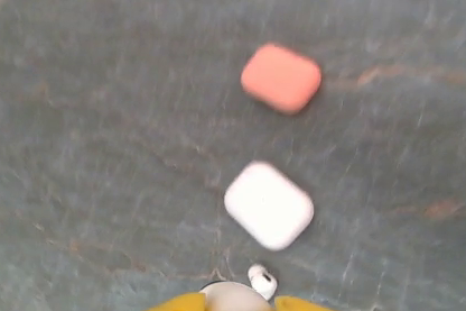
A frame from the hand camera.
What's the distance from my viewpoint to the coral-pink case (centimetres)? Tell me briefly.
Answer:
Roughly 33.1 centimeters.
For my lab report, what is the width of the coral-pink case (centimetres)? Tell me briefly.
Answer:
6.0 centimeters
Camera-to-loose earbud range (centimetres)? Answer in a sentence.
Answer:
I'd estimate 27.6 centimeters.
